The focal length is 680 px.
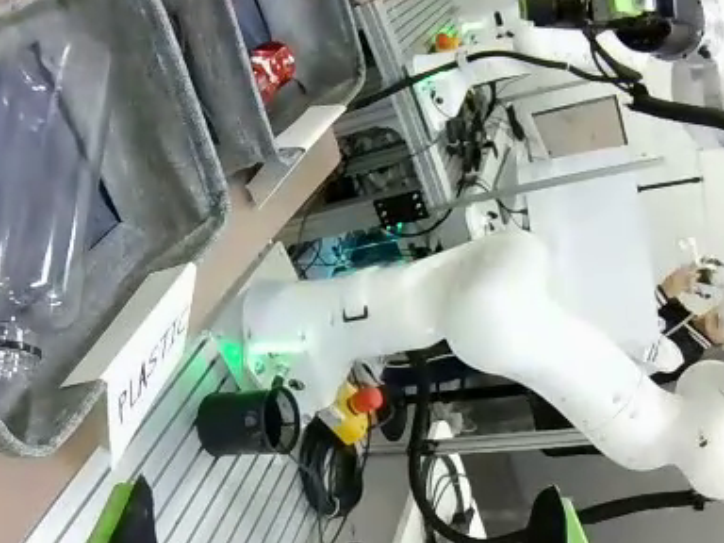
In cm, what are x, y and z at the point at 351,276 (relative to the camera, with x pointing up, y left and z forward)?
(-0.5, 1.3, 85.6)

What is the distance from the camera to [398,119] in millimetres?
1591

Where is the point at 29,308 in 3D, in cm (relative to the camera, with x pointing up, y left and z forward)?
(-2.1, 23.3, 43.8)

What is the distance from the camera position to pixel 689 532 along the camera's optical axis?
2137 millimetres

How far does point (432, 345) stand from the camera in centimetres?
81.5

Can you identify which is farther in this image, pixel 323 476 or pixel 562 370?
pixel 323 476

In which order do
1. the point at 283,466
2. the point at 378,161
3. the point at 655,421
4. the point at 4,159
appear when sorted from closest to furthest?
the point at 4,159, the point at 655,421, the point at 283,466, the point at 378,161

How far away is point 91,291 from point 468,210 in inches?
51.22

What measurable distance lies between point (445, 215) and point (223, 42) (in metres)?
1.187

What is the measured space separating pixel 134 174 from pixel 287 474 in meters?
0.542

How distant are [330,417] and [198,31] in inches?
23.54

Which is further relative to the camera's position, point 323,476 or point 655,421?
point 323,476

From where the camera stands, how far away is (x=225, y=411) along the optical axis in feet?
2.592

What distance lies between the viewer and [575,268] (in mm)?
1747

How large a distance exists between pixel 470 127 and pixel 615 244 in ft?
1.657

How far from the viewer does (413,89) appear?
1.550 meters

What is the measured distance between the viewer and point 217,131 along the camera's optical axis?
23.84 inches

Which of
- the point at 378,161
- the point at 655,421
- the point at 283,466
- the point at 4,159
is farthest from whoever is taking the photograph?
the point at 378,161

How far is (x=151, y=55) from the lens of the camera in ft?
1.604

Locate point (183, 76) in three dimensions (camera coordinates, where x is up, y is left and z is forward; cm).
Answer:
(15.1, 13.2, 49.3)

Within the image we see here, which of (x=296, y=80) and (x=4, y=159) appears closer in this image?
(x=4, y=159)

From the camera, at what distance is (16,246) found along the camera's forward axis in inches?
17.08

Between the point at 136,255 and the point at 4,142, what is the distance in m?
0.147
